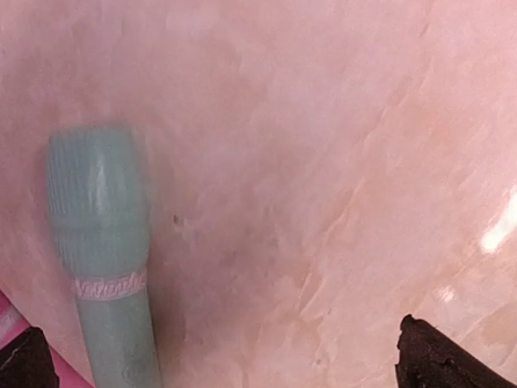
<question>how far forward along the tool axis is the teal microphone at (99, 224) relative to the finger tips</question>
<answer>73 mm</answer>
<question>The gripper must shift which way to line up with the teal microphone at (99, 224), left or right?</question>
<answer>left</answer>
